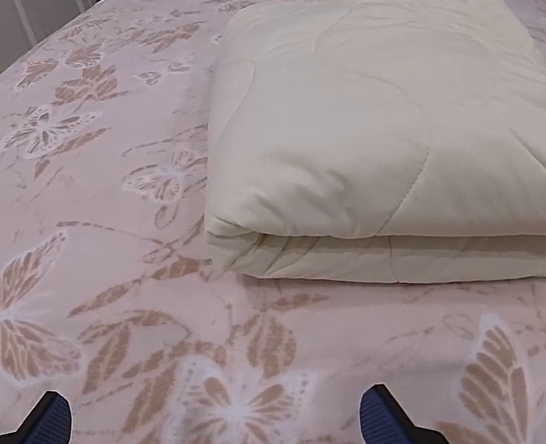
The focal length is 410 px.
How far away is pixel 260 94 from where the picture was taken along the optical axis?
0.678ft

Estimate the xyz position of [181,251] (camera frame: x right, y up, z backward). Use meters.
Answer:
(-0.056, -0.018, -0.247)

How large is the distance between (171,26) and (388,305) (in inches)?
21.51

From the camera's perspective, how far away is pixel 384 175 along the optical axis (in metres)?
0.168

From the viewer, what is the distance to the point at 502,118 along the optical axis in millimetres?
166

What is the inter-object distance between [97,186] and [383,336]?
237 mm

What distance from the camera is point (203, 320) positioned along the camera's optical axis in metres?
0.210

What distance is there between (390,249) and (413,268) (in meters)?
0.019

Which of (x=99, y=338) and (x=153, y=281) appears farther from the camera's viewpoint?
(x=153, y=281)

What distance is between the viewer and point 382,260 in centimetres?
20.4

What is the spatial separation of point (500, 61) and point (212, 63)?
0.338m

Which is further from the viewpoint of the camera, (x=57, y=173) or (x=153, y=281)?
(x=57, y=173)

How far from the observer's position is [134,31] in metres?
0.572

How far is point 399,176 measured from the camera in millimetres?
167

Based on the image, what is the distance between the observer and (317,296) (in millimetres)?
220

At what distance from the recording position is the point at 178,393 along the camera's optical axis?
180 millimetres

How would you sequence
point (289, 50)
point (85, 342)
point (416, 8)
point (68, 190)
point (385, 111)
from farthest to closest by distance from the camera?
1. point (68, 190)
2. point (416, 8)
3. point (289, 50)
4. point (85, 342)
5. point (385, 111)

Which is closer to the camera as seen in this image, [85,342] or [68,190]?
[85,342]

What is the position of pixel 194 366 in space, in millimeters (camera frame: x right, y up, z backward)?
(-39, -72, -191)

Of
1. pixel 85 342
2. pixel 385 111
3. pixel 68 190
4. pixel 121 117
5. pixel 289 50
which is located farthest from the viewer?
pixel 121 117

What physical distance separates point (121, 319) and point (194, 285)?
0.046 metres

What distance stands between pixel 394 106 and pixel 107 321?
0.188 m

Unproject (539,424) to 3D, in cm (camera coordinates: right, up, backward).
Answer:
(14.3, -9.5, -15.8)
